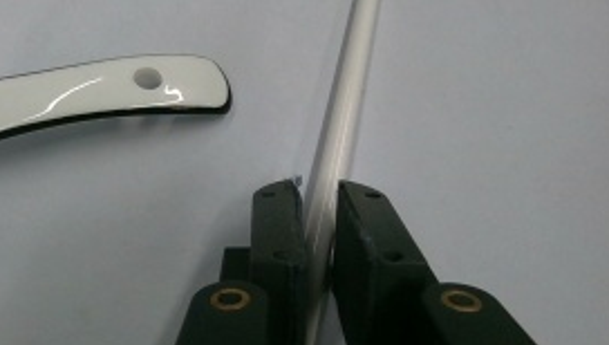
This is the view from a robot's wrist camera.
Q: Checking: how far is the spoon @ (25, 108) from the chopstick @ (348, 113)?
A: 79mm.
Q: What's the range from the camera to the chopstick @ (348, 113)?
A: 131mm.
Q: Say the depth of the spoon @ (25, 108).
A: 107mm.
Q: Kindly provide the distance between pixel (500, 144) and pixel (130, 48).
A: 104mm.
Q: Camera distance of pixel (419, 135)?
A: 132mm.
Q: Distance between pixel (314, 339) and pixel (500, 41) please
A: 107mm.
